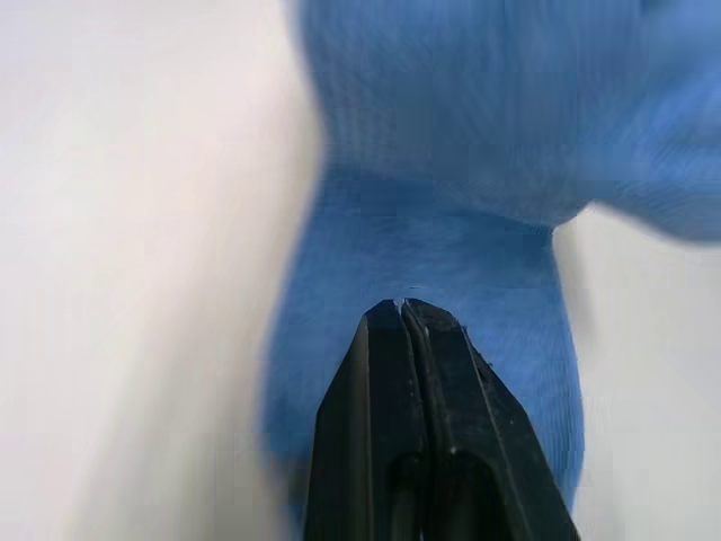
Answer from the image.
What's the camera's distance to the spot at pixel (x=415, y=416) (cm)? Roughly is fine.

6

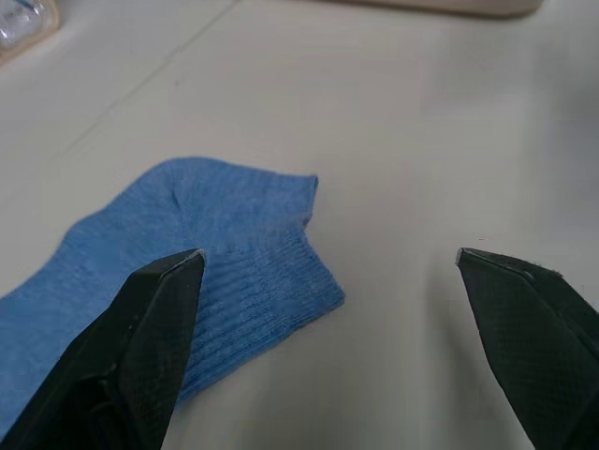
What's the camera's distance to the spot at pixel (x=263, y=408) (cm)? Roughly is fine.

11

